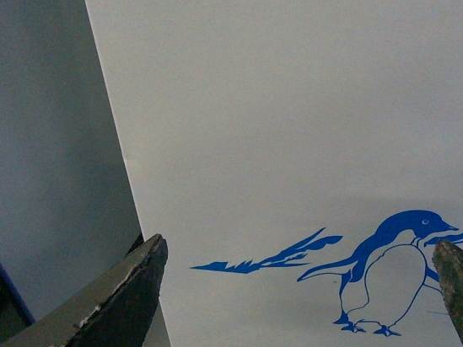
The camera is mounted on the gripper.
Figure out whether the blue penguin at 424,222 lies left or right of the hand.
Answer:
Right.
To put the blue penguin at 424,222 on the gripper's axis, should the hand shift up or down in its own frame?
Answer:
Down.
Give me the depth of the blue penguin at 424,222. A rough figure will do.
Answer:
21 centimeters.
